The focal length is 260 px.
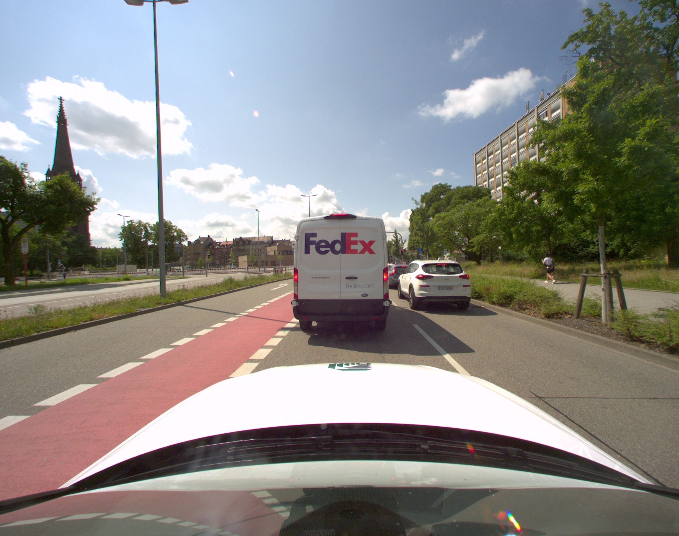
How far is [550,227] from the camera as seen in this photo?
18433 millimetres

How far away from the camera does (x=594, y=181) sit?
5706 millimetres

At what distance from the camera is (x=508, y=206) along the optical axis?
1693 cm

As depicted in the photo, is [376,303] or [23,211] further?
[23,211]

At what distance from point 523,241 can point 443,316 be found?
39.0 ft

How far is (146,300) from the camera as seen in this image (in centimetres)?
943

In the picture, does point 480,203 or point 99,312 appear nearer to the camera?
point 99,312

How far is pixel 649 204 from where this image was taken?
39.8 ft

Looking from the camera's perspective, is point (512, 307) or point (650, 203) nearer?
point (512, 307)

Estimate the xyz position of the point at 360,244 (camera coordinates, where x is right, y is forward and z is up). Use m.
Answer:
(0.43, 5.30, 0.48)

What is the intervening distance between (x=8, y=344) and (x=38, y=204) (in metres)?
25.9

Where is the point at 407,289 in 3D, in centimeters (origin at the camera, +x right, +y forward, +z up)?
(254, 979, -79)

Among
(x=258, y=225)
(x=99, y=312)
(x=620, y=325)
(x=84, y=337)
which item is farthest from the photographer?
(x=258, y=225)

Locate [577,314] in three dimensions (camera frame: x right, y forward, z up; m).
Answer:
(5.58, 6.03, -1.06)

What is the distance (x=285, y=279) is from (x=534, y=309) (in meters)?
20.6

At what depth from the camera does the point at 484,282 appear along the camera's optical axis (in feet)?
32.7

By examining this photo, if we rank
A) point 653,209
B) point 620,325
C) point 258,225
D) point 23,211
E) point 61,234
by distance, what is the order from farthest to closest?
point 258,225, point 61,234, point 23,211, point 653,209, point 620,325

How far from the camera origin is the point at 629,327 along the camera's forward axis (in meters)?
4.59

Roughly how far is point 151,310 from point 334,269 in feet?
23.2

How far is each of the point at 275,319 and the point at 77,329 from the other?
4.57 m

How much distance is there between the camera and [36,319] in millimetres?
6369

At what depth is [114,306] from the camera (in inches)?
316

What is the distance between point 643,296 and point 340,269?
10.6 meters
